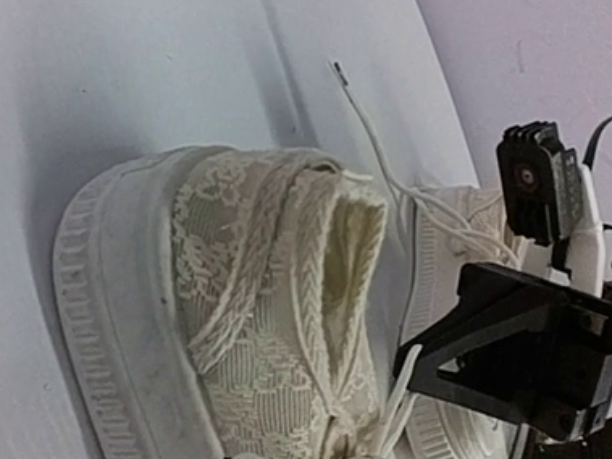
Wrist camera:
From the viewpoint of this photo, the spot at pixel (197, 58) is 23.9 centimetres away.
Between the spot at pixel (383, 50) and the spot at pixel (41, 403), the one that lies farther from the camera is the spot at pixel (383, 50).
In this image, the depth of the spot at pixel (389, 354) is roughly 33.9 centimetres.
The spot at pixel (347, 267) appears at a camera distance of 15.5 centimetres.
